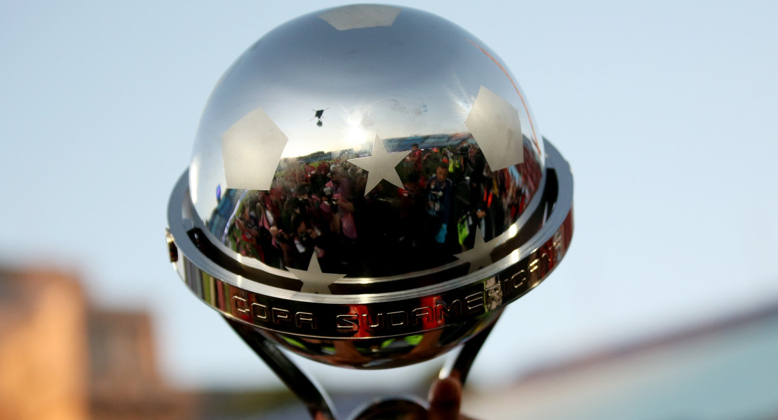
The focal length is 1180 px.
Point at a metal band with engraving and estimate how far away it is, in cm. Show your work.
Pixel: (380, 306)
Endpoints: (196, 293), (563, 256)
Apparent size = √((563 - 196)² + (293 - 256)²) = 369 px
Real size ≈ 22.8 cm
Depth = focal length × real size / apparent size = 1180 × 22.8 / 369 = 72.9 cm
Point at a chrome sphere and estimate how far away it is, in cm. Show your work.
Pixel: (367, 188)
Endpoints: (171, 203), (569, 175)
Apparent size = √((569 - 171)² + (203 - 175)²) = 399 px
Real size ≈ 24.5 cm
Depth = focal length × real size / apparent size = 1180 × 24.5 / 399 = 72.5 cm
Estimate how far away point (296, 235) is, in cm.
71.0
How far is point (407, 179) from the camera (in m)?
0.70
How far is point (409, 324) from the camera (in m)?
0.72
